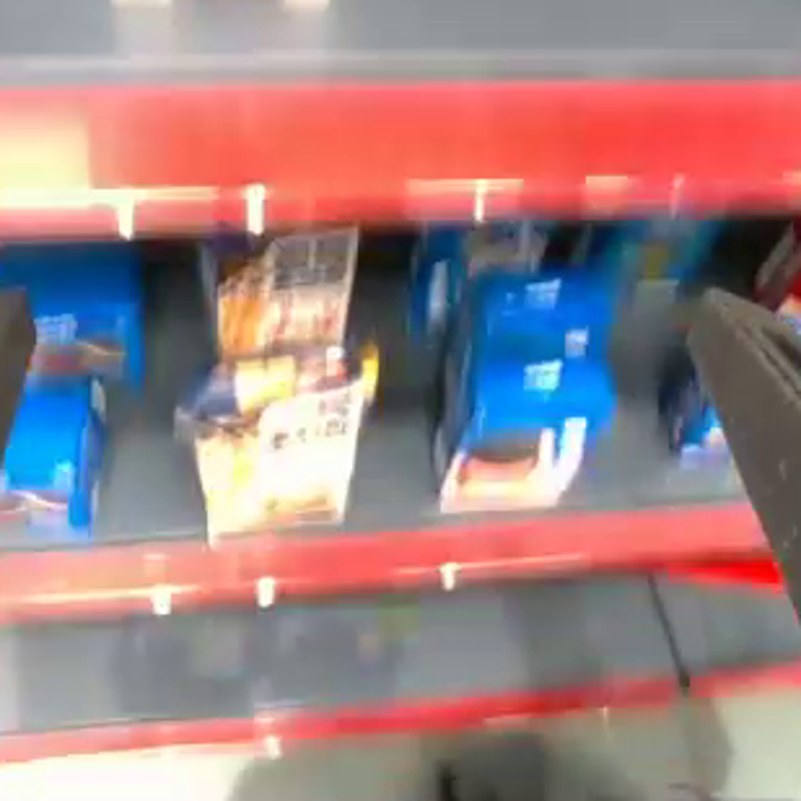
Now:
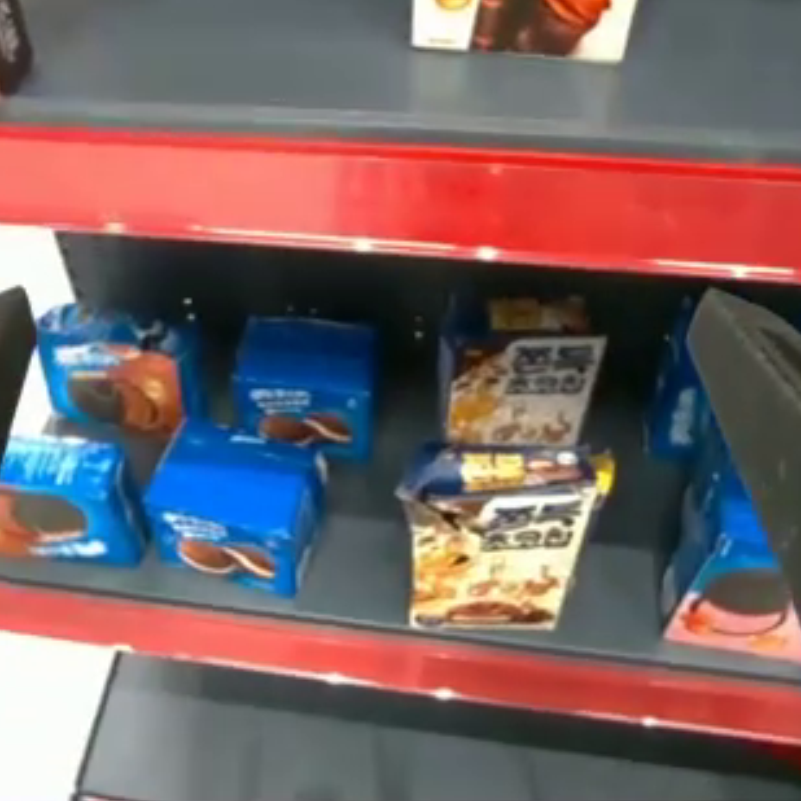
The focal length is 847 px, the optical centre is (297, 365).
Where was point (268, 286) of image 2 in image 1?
hidden
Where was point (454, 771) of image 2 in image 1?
[274, 635]
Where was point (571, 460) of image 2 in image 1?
[339, 354]
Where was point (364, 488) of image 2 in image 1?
[144, 404]
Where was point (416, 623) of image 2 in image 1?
[211, 528]
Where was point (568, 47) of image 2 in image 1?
out of view
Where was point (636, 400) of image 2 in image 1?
[395, 275]
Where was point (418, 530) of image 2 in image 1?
[202, 444]
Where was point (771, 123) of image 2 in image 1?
[478, 40]
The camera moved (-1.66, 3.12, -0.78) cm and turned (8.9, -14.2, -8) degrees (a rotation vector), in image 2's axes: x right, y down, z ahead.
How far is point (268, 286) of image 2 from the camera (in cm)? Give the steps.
Same point in image 1: hidden, so can't triangulate
Estimated depth ≈ 75.9 cm
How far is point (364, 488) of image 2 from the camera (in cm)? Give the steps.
Same point in image 1: (144, 404)
Lens distortion: small
With the camera's turn undone = (144, 404) rotated by (-8.9, 14.2, 8) degrees = (341, 529)
Shift in y = 529 - 488 = 41 px
Pixels from centre = 529 - 365 = 164 px
Depth = (focal length * move down - pixels from centre * move ahead) / shift = (847 * 3.12 - 164 * (-0.78)) / 41 = (2642.64 - (-127.92)) / 41 = 2770.56 / 41 = 67.6 cm
